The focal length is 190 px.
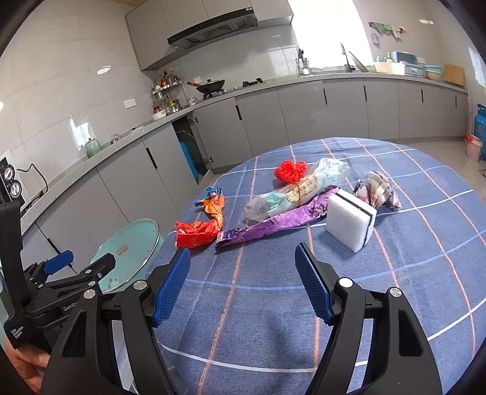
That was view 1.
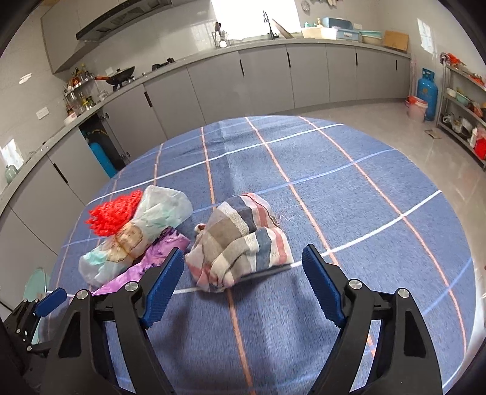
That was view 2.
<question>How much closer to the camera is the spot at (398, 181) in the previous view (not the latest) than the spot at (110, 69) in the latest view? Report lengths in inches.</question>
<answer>41.2in</answer>
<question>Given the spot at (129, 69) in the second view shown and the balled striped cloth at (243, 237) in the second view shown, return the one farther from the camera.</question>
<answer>The spot at (129, 69) in the second view shown</answer>
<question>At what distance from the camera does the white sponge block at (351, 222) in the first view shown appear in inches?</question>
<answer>6.7in</answer>
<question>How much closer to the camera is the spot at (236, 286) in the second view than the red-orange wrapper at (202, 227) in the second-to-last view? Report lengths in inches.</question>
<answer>4.8in</answer>
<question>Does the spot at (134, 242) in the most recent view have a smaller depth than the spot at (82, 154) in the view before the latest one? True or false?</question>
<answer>True</answer>
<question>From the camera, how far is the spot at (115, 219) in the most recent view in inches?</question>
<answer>5.8in</answer>
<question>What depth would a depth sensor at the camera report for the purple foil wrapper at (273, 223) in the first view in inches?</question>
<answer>9.4in</answer>
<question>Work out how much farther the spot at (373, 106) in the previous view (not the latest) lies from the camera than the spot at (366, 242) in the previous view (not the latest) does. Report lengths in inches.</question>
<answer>43.9in</answer>
